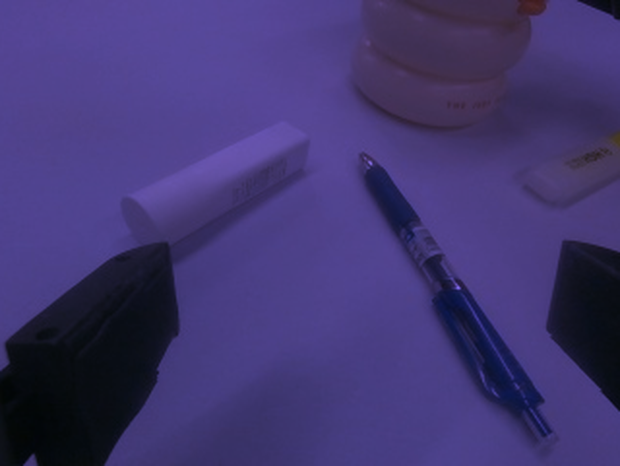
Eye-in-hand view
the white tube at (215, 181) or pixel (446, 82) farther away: pixel (446, 82)
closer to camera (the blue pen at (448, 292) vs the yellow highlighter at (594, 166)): the blue pen
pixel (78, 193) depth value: 18.7 centimetres
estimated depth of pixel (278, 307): 15.9 centimetres
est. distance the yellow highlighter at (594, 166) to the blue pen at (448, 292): 14.1 centimetres
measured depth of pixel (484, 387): 14.3 centimetres
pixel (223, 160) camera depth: 18.1 centimetres
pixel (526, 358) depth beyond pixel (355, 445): 2.8 centimetres
